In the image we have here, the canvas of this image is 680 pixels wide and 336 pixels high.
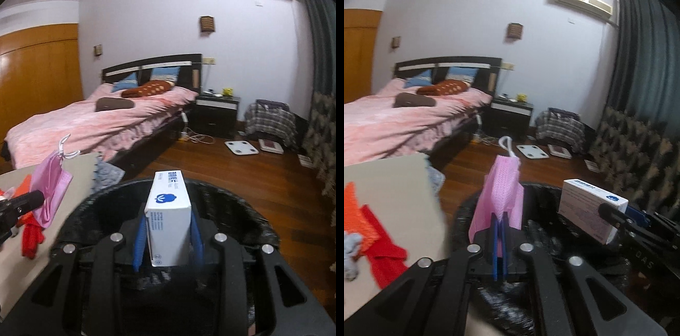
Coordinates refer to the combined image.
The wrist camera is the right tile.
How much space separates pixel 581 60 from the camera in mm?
1634

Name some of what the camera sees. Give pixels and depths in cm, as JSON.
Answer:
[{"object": "black-lined trash bin", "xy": [550, 196], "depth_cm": 38.7}, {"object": "pink face mask", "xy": [502, 191], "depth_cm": 12.2}, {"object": "beige table", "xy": [395, 181], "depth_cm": 29.5}, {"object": "pink bed", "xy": [382, 124], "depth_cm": 56.0}]

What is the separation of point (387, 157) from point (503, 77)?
1.83 metres

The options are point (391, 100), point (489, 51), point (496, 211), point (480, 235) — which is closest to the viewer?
point (480, 235)

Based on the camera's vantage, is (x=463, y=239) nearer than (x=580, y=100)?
Yes

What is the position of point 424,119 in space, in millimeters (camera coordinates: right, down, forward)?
(-523, -305, 829)

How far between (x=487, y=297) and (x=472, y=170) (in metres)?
1.19

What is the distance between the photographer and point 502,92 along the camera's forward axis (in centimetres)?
199.4

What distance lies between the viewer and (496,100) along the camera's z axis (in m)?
1.74

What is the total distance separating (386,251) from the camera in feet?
0.49

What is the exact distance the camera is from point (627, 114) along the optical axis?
1214mm

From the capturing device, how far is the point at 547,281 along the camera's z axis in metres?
0.05

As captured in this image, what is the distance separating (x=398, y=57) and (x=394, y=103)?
209.4cm

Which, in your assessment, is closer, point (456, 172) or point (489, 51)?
point (456, 172)

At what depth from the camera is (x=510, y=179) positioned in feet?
0.42

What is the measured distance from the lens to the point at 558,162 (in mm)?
1719

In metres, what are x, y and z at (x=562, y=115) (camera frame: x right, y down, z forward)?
(0.636, -0.656, 1.826)

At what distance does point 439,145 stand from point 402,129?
361 mm
